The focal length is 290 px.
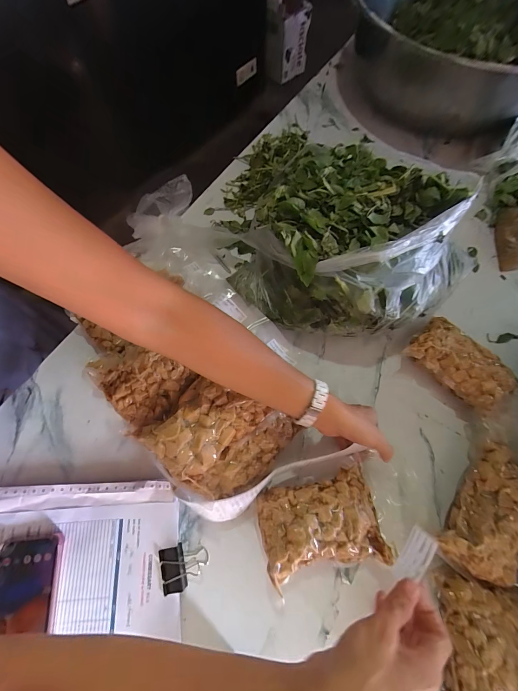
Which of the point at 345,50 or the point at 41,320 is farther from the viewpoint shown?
the point at 345,50

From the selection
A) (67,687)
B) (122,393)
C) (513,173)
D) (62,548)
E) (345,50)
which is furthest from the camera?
(345,50)

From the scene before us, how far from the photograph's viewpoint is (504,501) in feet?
1.170

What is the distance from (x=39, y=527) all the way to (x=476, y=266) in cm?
81.5

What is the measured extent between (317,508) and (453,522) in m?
0.183

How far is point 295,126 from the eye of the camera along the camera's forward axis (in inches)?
26.03

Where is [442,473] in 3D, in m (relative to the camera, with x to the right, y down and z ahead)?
(0.270, 0.188, 0.428)

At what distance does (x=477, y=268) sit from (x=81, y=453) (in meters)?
0.746

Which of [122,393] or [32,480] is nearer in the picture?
[122,393]

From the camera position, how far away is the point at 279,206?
1.426ft

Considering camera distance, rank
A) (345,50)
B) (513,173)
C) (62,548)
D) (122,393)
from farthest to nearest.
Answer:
(345,50), (513,173), (62,548), (122,393)

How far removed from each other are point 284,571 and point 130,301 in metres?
0.340

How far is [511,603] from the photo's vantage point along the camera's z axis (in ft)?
1.120

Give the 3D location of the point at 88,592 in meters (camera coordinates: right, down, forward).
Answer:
(-0.218, 0.316, 0.372)

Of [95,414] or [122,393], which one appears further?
[95,414]

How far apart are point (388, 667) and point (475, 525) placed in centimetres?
22.6

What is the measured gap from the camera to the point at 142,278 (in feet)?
0.744

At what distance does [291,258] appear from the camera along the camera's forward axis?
1.328ft

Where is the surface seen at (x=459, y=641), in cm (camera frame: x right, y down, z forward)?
(22.7, 33.5, 33.0)

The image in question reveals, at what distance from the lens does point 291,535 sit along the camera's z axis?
0.343 meters

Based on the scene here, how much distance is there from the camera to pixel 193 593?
14.90 inches

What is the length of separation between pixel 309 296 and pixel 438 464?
315 millimetres

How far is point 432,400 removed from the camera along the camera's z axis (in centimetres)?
46.1
